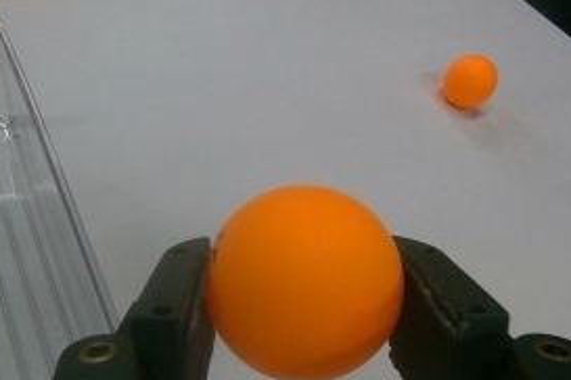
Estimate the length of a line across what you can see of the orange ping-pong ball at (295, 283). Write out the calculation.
True size ≈ 3.5 cm
Edges: (208, 283), (402, 283)
Size in the image = 402 − 208 = 194 px
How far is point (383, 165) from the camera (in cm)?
30.6
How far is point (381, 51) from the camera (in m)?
0.391
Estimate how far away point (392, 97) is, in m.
0.355
